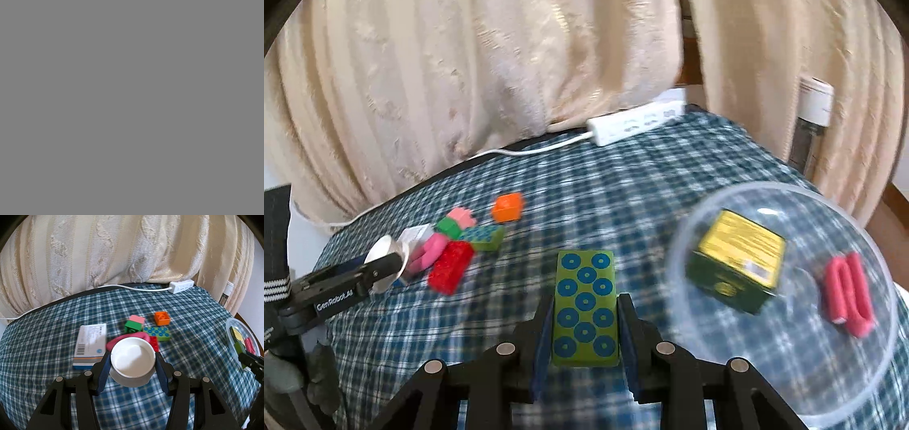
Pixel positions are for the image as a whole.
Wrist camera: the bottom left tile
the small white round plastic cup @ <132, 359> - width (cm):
5
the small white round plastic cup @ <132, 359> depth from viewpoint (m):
0.11
